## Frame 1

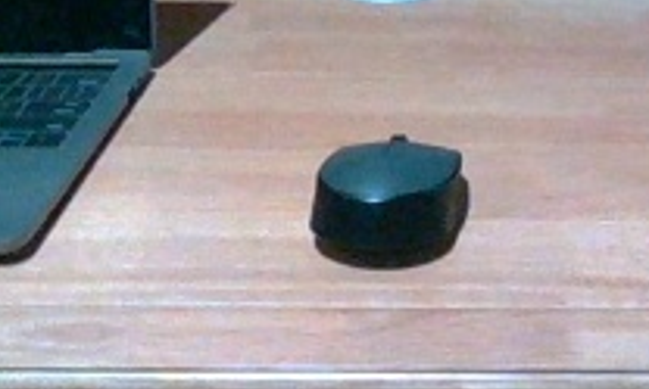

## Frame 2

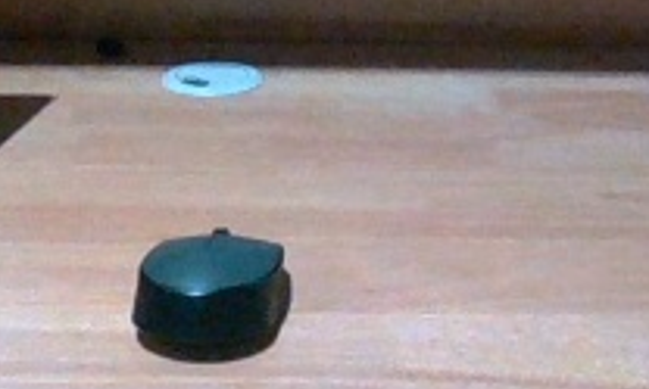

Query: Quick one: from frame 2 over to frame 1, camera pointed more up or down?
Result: down
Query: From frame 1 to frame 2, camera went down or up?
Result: up
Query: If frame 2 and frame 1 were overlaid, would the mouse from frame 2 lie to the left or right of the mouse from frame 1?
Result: left
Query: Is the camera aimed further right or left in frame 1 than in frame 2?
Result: left
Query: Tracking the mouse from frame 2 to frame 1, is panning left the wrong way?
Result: yes
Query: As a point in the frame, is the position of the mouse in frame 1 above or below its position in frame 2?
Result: above
